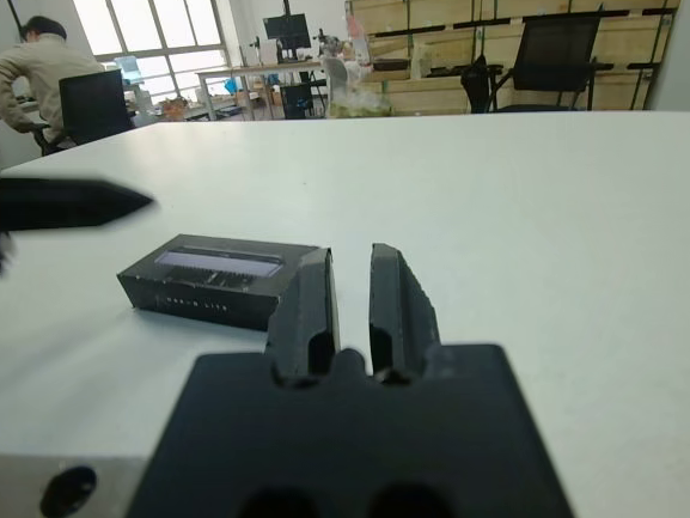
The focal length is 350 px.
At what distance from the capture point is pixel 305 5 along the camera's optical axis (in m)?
3.567

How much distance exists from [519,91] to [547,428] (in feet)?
8.256

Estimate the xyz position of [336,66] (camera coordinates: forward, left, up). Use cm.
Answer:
(255.5, 5.8, 136.0)

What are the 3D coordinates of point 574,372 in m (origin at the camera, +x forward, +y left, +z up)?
(0.146, -0.097, -0.048)

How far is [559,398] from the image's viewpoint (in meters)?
0.136

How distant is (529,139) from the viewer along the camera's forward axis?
0.464m

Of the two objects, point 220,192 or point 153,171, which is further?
point 153,171

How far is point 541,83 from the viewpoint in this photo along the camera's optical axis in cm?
201.9

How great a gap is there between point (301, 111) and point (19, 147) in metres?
2.268

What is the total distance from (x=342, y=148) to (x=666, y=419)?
1.555ft

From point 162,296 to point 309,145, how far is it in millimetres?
419

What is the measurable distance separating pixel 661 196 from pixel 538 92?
2.279 meters

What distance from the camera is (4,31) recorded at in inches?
102.51

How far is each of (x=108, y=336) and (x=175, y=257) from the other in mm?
58

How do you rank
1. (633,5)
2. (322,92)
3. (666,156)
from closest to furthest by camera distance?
1. (666,156)
2. (633,5)
3. (322,92)

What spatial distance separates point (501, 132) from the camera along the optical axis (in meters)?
0.513

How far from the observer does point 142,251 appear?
298 millimetres

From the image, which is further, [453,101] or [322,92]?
[322,92]

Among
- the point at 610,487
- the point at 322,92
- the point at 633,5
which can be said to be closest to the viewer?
the point at 610,487

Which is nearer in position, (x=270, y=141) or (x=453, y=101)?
(x=270, y=141)

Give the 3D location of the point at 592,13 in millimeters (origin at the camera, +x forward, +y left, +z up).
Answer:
(1988, -1419, 1408)

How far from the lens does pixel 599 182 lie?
1.031 feet

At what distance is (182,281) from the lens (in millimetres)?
204
